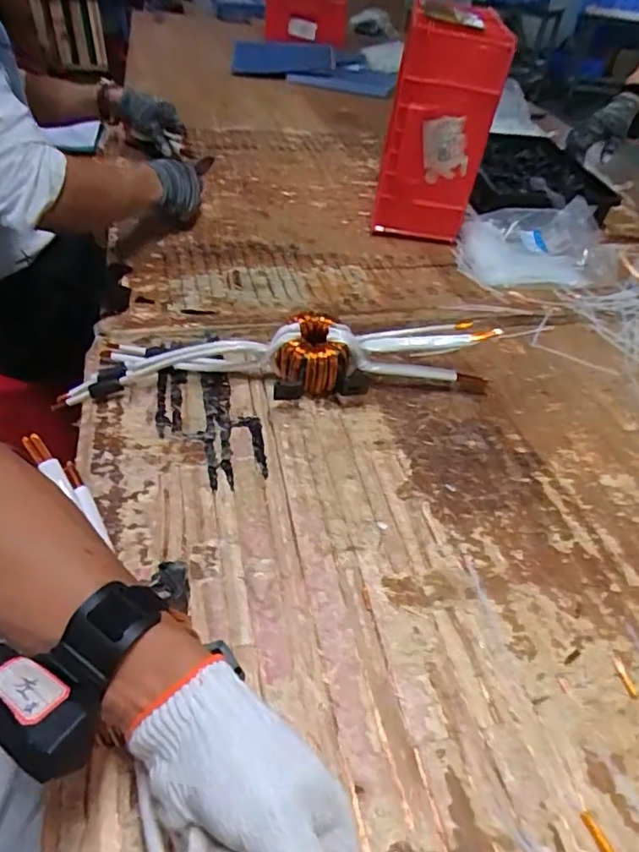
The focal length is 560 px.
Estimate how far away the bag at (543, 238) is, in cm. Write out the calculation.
Edge pixels: (455, 259), (601, 239)
True size ≈ 24.0 cm
Size in the image = √((601 − 455)² + (259 − 239)²) = 147 px
Depth = focal length × true size / size in the image = 560 × 24.0 / 147 = 91.4 cm
